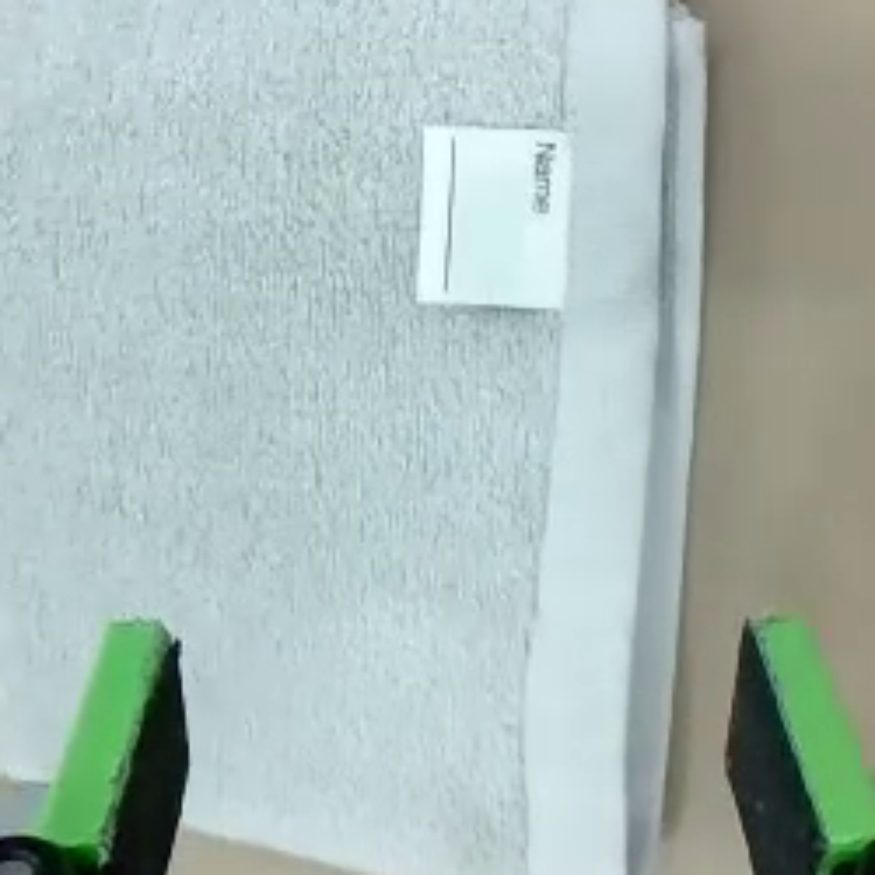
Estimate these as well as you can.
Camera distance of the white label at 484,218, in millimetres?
226 millimetres.
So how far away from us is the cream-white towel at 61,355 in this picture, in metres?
0.264 metres.
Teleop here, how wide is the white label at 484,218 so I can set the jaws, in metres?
0.027 metres.
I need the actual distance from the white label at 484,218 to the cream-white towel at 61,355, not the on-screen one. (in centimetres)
9.9 centimetres.
